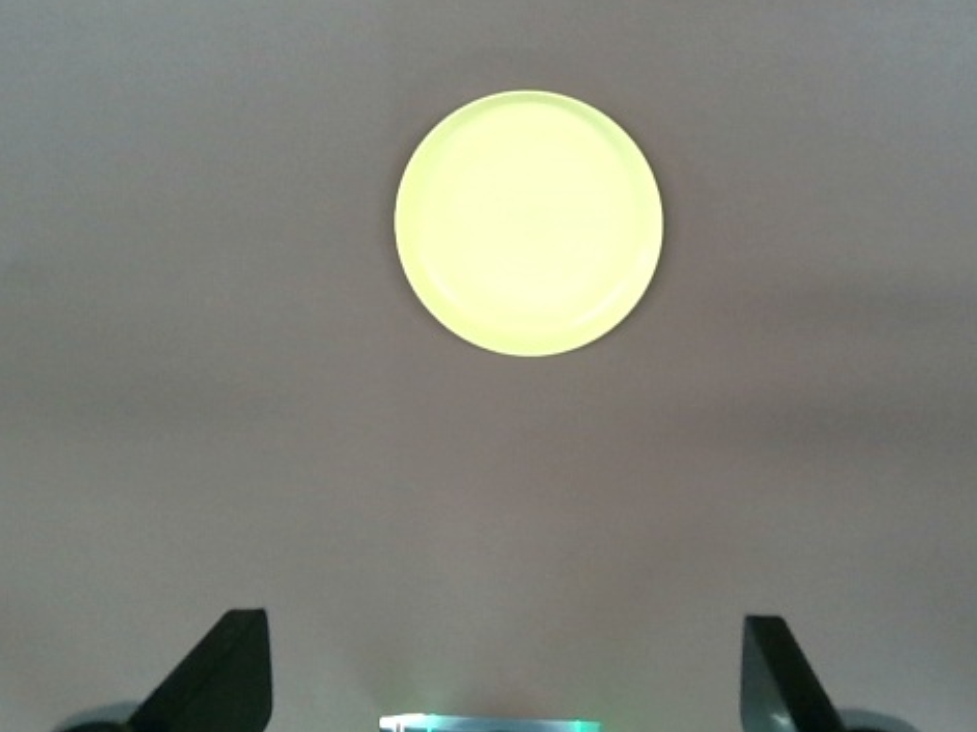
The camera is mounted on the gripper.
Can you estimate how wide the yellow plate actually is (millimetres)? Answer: about 185 mm
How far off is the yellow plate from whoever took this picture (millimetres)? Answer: about 561 mm
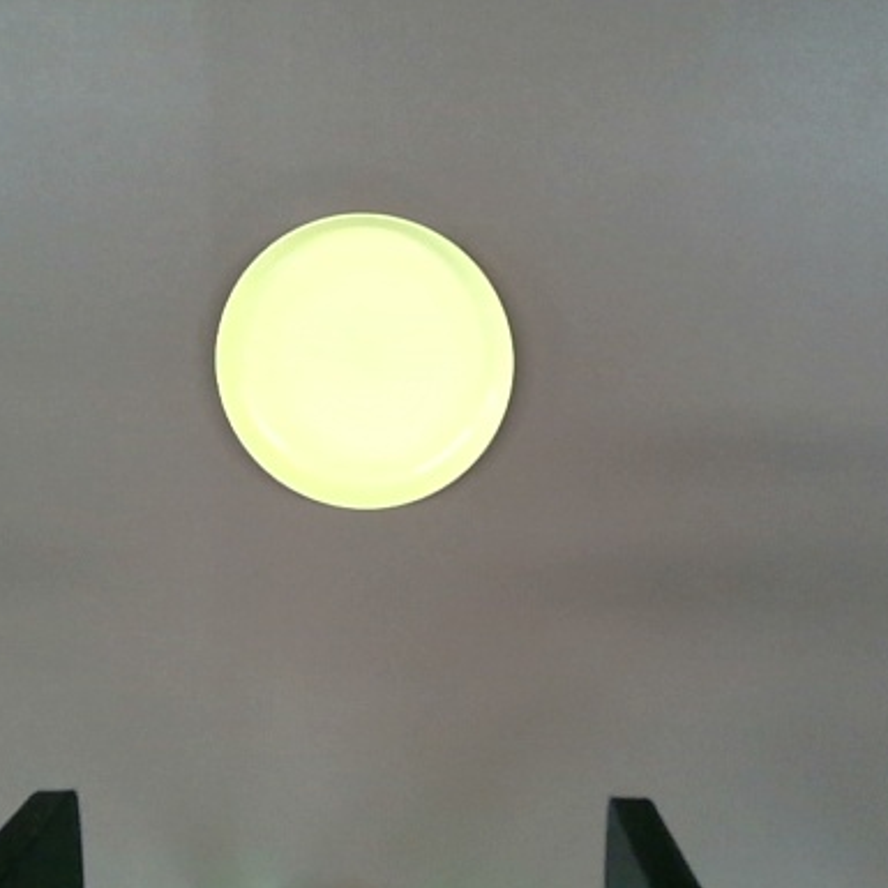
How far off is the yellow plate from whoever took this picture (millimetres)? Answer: about 561 mm
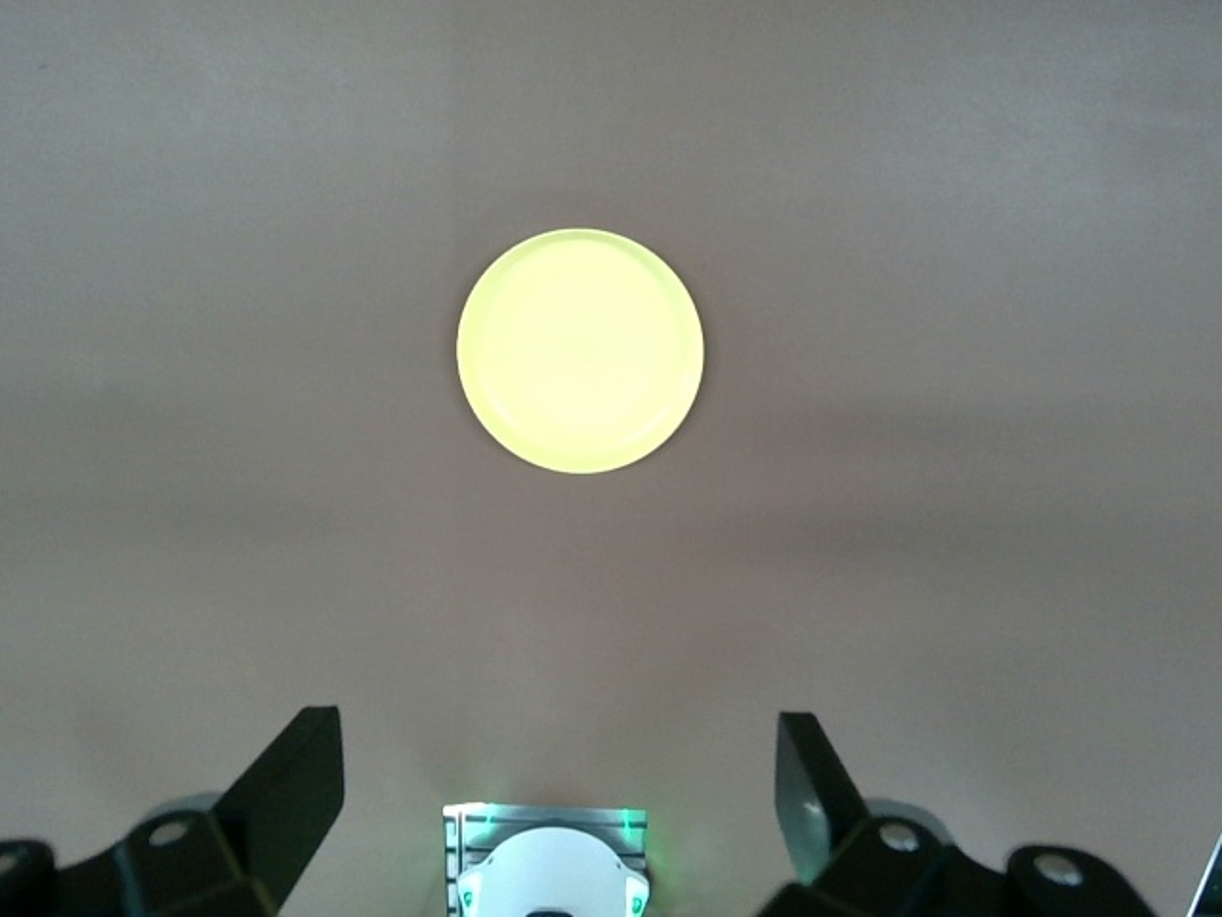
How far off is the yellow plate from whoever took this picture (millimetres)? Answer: about 561 mm
